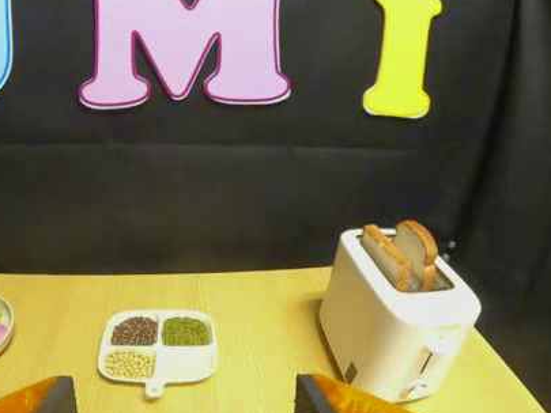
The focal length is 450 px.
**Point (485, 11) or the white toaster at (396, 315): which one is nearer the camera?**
The white toaster at (396, 315)

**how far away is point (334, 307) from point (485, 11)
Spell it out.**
Eight hundred fifteen millimetres

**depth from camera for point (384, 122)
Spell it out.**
Eight hundred seventy-seven millimetres

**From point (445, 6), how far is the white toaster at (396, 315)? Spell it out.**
Seven hundred sixty millimetres

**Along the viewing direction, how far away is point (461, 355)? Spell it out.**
Six hundred six millimetres

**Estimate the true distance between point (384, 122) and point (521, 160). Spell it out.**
Three hundred ninety-nine millimetres

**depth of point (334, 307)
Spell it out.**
Six hundred three millimetres

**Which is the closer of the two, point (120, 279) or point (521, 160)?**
Point (120, 279)

